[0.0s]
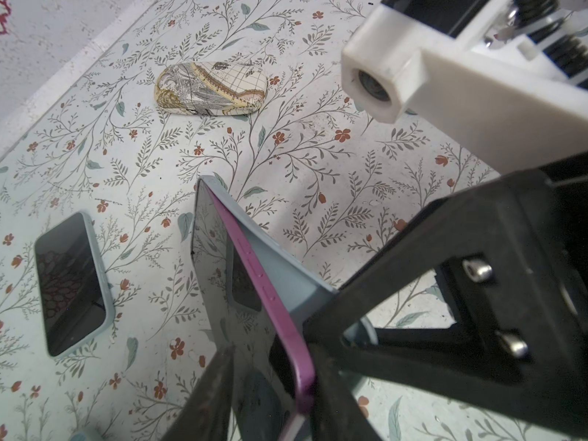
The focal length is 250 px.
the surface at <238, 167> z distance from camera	11.5 in
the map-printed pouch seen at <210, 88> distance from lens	11.8 in
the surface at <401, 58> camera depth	3.3 in
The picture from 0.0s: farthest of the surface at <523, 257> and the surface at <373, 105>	the surface at <373, 105>
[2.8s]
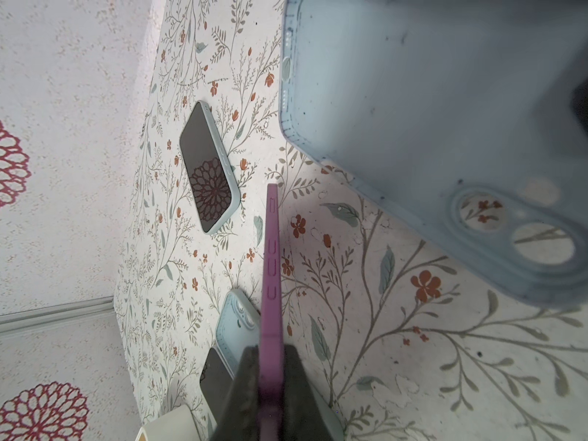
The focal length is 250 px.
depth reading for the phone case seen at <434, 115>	5.4 in
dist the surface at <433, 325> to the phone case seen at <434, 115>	4.1 in
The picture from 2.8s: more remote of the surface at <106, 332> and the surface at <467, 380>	the surface at <106, 332>
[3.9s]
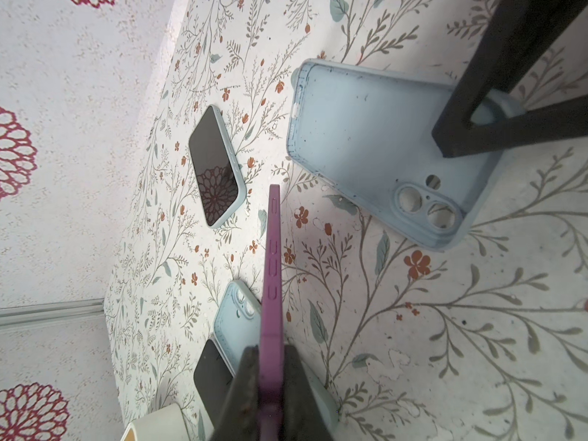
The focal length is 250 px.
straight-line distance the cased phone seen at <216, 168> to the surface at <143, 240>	11.3 in
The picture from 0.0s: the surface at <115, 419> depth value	8.5 in
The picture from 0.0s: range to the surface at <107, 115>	13.9 in
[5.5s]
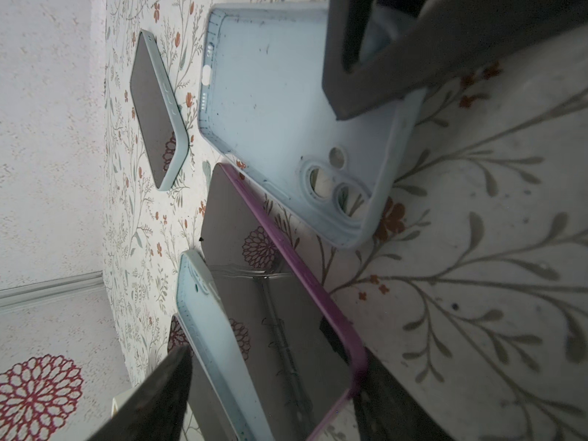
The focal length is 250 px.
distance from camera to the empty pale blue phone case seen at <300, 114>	4.5 in
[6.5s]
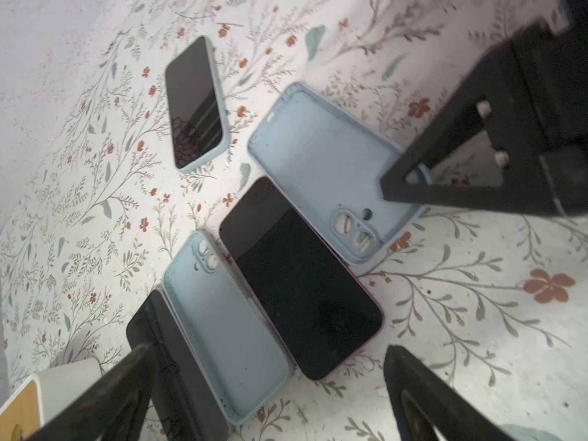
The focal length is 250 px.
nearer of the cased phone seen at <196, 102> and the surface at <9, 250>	the cased phone seen at <196, 102>
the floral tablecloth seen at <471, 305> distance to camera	6.0 in
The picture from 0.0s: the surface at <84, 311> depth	9.5 in
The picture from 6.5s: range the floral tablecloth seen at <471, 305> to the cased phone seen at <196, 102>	11.5 in
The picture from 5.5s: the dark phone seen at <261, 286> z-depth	5.6 in
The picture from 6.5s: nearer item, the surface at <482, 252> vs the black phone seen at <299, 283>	the surface at <482, 252>
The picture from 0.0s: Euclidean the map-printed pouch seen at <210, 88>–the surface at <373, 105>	10.4 in
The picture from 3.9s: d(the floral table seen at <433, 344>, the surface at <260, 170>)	7.8 in
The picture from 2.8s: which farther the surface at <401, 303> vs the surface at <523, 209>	the surface at <401, 303>
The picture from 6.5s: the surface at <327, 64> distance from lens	8.5 in
